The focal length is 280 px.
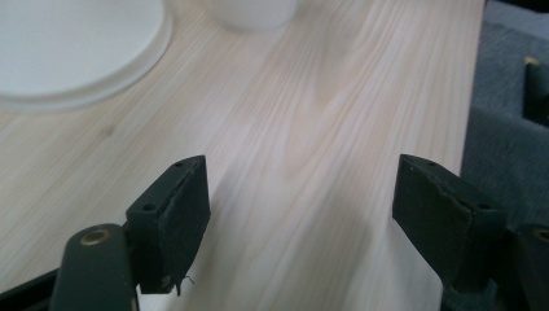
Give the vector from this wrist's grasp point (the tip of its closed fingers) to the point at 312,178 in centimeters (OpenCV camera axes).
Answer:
(0.7, 0.2, 0.9)

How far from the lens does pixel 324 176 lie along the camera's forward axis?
12.3 cm

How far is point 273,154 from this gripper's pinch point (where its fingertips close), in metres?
0.018

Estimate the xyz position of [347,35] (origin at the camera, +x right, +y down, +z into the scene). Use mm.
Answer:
(43, -71, 165)

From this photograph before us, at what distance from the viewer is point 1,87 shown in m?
0.119

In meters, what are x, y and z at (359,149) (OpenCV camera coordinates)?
(0.039, -0.003, 0.130)

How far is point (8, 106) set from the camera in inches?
4.92

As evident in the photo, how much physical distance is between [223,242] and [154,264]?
0.045 metres

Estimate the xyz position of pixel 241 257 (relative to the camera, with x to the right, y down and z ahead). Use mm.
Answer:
(-13, 38, 106)

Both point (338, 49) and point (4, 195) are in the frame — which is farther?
point (338, 49)

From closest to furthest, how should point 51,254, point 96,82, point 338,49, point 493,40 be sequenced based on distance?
1. point 51,254
2. point 96,82
3. point 338,49
4. point 493,40

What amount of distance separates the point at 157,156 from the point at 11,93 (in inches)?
2.65

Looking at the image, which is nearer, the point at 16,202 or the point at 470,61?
the point at 16,202

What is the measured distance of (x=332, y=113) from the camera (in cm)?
13.8

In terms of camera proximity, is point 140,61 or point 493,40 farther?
point 493,40

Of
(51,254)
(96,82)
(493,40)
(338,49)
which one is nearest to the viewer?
(51,254)

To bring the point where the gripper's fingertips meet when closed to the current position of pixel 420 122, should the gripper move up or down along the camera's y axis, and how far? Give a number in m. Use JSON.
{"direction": "up", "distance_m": 0.024}

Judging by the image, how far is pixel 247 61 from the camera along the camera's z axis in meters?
0.150

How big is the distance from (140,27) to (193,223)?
11.5cm

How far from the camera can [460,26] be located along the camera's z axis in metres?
0.175

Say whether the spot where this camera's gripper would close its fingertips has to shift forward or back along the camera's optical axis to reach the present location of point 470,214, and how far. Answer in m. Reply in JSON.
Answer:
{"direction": "back", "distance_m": 0.049}

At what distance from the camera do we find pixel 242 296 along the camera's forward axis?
3.93 inches

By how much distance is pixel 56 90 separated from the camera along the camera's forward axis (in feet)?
0.399

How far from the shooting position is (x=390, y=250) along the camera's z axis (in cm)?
10.9

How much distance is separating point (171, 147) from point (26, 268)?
0.066m
